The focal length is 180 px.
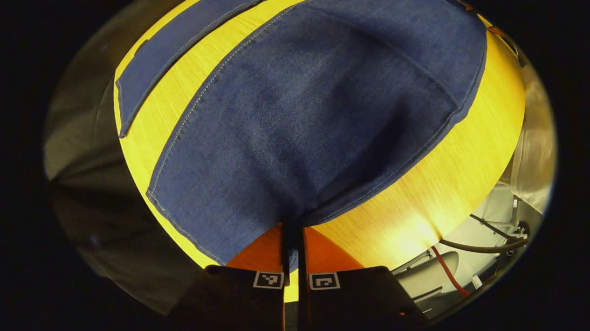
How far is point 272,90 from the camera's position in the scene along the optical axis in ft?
0.345

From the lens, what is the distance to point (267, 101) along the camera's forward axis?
0.353 ft

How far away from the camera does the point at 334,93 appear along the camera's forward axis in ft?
0.325

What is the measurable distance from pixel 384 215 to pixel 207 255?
183 mm

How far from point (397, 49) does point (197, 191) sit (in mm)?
207

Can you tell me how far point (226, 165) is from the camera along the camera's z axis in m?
0.122

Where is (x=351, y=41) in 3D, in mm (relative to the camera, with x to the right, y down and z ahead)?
(40, -99, 87)

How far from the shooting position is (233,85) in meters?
0.110

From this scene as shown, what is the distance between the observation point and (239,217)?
0.128 m

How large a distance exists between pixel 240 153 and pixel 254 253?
0.076m

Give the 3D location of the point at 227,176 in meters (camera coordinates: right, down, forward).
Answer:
(-0.051, 0.010, 0.124)

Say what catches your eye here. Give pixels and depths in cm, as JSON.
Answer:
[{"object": "yellow wooden table", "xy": [438, 177], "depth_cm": 9.6}]

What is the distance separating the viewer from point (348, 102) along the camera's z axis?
9.8 centimetres

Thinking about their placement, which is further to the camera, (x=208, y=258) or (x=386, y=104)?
(x=208, y=258)

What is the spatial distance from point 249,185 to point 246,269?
6.8 centimetres

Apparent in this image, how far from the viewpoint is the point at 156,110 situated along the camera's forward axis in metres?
0.136

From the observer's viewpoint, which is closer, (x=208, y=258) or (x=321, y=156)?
(x=321, y=156)
